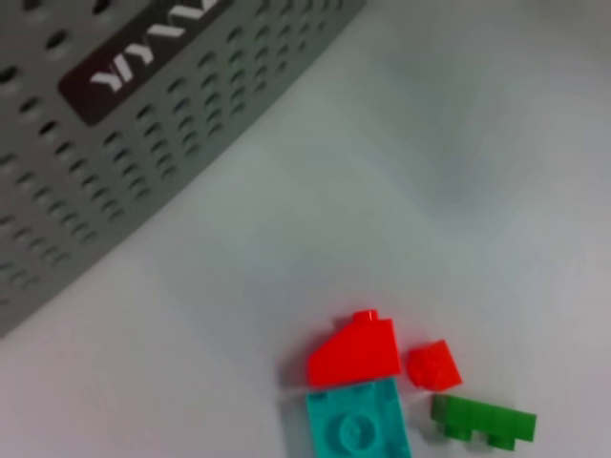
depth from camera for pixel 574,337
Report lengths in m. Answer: about 0.223 m
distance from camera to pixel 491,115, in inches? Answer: about 9.5 in
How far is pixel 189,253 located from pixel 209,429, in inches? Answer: about 2.5 in
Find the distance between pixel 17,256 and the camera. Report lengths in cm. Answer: about 14.9 cm
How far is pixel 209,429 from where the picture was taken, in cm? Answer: about 20.2 cm
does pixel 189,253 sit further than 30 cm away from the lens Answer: no
